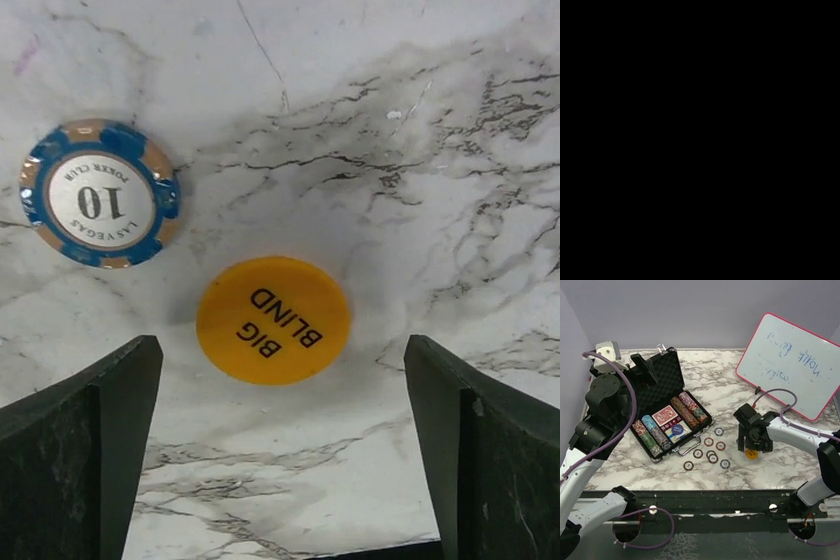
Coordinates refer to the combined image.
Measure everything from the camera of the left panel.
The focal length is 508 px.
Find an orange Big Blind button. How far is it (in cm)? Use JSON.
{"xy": [272, 321], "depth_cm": 16.0}
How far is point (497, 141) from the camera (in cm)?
13.8
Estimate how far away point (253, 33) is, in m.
0.119
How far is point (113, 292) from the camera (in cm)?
15.4
